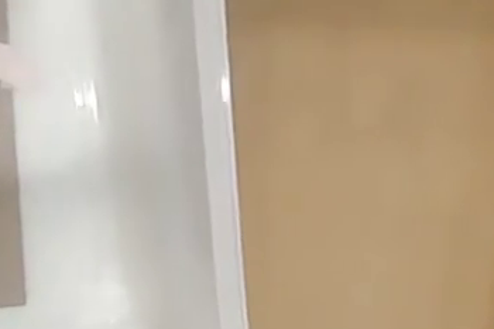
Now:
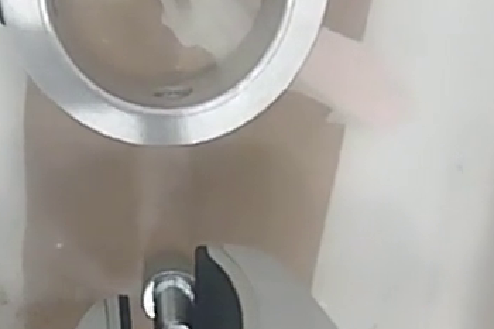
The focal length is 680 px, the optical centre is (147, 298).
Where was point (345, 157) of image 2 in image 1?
[14, 108]
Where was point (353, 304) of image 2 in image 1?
[45, 201]
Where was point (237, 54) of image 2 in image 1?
out of view
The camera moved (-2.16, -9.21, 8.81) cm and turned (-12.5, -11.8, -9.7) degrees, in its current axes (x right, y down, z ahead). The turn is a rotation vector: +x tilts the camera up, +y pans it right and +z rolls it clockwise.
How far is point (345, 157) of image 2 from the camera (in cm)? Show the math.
In image 1: (14, 108)
Lens distortion: small
Without the rotation = (14, 108) rotated by (12.5, 11.8, 9.7) degrees = (200, -71)
Shift in y = -71 - 157 = -228 px
Pixels from centre = -71 - 298 = -369 px
Depth = (focal length · move down - pixels from centre · move ahead) / shift = (680 · (-9.21) - (-369) · 8.81) / (-228) = (-6262.8 - (-3250.89)) / (-228) = -3011.91 / (-228) = 13.2 cm
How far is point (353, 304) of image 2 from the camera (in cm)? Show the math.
In image 1: (45, 201)
Lens distortion: small
Without the rotation = (45, 201) rotated by (12.5, 11.8, 9.7) degrees = (216, 39)
Shift in y = 39 - 304 = -265 px
Pixels from centre = 39 - 298 = -259 px
Depth = (focal length · move down - pixels from centre · move ahead) / shift = (680 · (-9.21) - (-259) · 8.81) / (-265) = (-6262.8 - (-2281.79)) / (-265) = -3981.01 / (-265) = 15.0 cm
